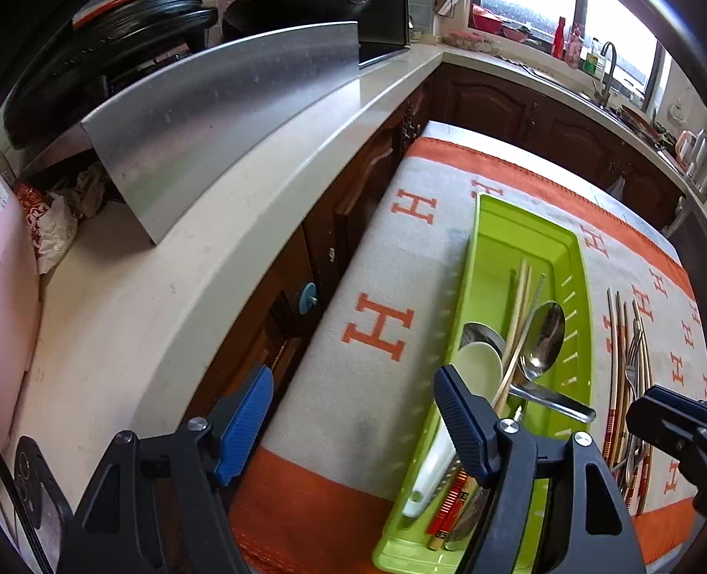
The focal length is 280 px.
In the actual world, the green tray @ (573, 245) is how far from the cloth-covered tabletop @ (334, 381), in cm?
Roughly 26.2 centimetres.
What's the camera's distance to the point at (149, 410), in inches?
Roughly 3.7 inches.
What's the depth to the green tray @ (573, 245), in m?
Roughly 0.214 metres.
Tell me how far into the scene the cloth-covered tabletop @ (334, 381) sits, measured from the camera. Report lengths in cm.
Roughly 18.9 centimetres.
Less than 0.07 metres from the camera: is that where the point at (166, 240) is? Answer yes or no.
No.
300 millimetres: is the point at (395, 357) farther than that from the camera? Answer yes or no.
No.
